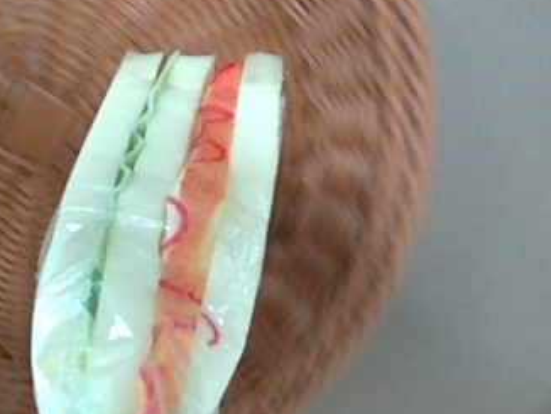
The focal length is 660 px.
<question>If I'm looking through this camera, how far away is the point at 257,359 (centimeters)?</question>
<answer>26.1 centimeters</answer>
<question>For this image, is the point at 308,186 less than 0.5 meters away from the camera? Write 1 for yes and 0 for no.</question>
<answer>1</answer>
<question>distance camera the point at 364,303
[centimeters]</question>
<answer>24.1 centimeters</answer>
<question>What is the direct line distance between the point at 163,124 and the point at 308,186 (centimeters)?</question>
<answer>11.1 centimeters</answer>
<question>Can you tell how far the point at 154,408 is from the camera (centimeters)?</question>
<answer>12.9 centimeters</answer>
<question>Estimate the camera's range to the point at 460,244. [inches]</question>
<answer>11.8 inches</answer>
